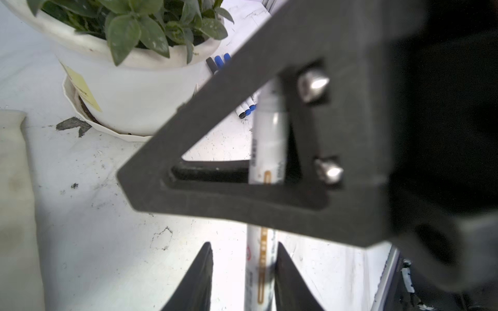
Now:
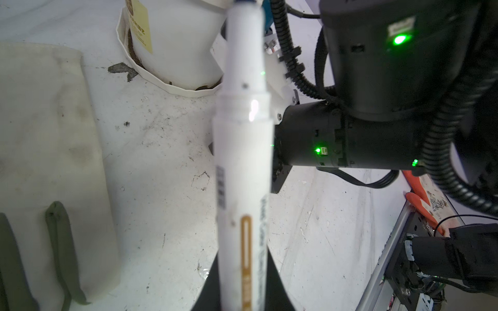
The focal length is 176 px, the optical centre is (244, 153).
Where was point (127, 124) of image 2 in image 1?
[75, 185]
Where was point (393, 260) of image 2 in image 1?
[391, 295]
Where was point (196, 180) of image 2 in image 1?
[156, 239]
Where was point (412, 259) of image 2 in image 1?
[412, 290]
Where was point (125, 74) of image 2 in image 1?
[76, 129]
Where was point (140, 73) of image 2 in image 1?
[94, 126]
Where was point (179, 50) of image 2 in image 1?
[124, 105]
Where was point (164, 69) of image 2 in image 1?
[116, 122]
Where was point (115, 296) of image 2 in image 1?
out of view
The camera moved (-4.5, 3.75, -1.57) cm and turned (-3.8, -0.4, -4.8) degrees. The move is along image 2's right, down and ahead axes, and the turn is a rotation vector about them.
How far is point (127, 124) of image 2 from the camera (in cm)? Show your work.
Same point in image 1: (75, 185)
Lens distortion: small
With the camera's turn undone = (75, 185) rotated by (3.8, 0.4, 4.8) degrees = (77, 159)
Parallax in x = 77 - 127 = -50 px
Pixels from centre = 77 - 244 = -167 px
Depth = (focal length × move right - pixels from centre × move ahead) / parallax = (176 × (-4.5) - (-167) × (-1.57)) / (-50) = (-792 - 262.19) / (-50) = -1054.19 / (-50) = 21.1 cm
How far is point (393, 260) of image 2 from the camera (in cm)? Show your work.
Same point in image 1: (391, 295)
Lens distortion: small, but non-square pixels can throw off triangulation
Depth ≈ 32.5 cm
